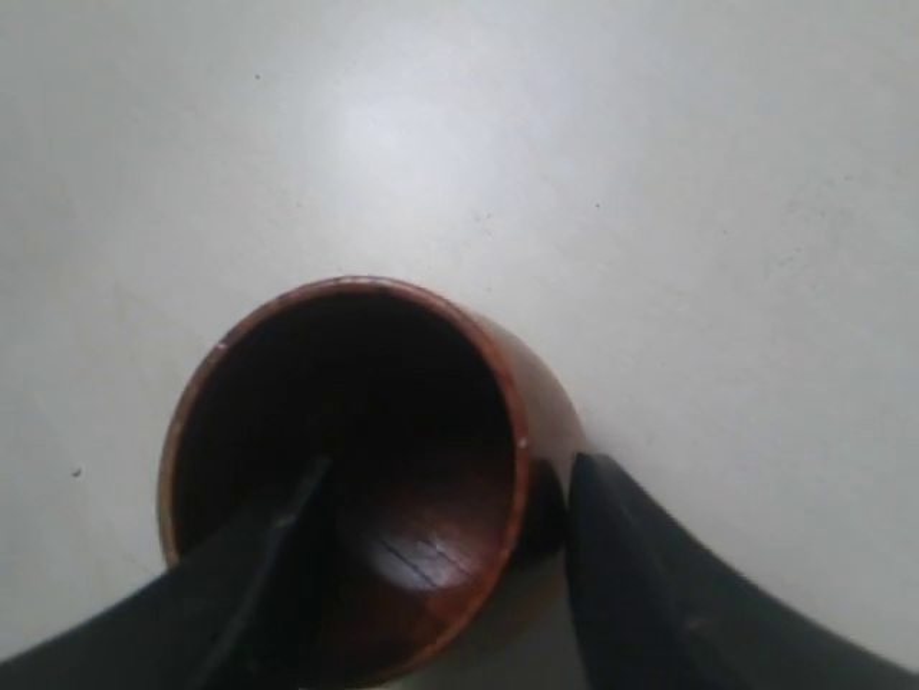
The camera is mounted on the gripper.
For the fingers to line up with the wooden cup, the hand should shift 0.1 centimetres to the left.
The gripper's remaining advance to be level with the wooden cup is 5.5 centimetres.
